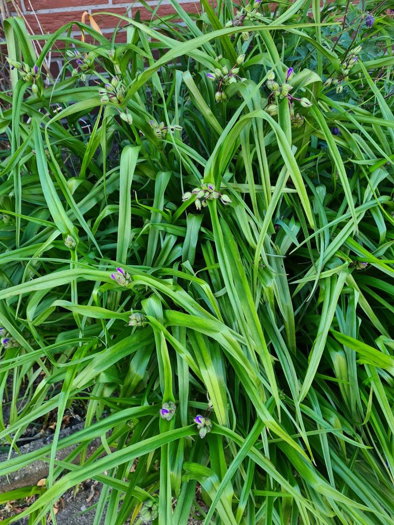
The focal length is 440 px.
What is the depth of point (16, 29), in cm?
53.0
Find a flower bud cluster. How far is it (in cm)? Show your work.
Position in the image: (285, 94)
Opposite edges: (269, 73), (302, 124)
Size in the image = sqrt((302 - 269)^2 + (124 - 73)^2) = 61 px
Physical size ≈ 6.6 cm
Depth = focal length * physical size / size in the image = 440 * 6.6 / 61 = 47.6 cm
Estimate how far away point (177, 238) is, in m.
0.58
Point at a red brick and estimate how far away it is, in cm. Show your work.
Position in the image: (143, 14)
Opposite edges: (94, 18), (196, 6)
Size in the image = sqrt((196 - 94)^2 + (18 - 6)^2) = 103 px
Physical size ≈ 20.4 cm
Depth = focal length * physical size / size in the image = 440 * 20.4 / 103 = 87.1 cm
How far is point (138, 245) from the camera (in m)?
0.58
